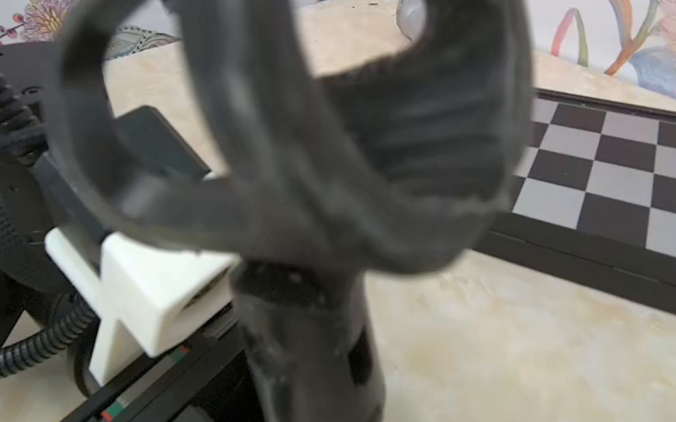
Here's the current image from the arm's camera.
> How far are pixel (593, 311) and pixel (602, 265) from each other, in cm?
approximately 2.5 cm
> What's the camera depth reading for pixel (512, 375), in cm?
approximately 25.0 cm
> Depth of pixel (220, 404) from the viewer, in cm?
approximately 17.1 cm
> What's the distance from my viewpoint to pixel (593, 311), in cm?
approximately 27.2 cm
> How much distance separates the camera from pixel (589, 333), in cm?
approximately 26.3 cm
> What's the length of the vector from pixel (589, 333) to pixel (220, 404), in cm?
approximately 20.2 cm
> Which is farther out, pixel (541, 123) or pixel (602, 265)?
pixel (541, 123)
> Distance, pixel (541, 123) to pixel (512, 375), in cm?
approximately 17.9 cm
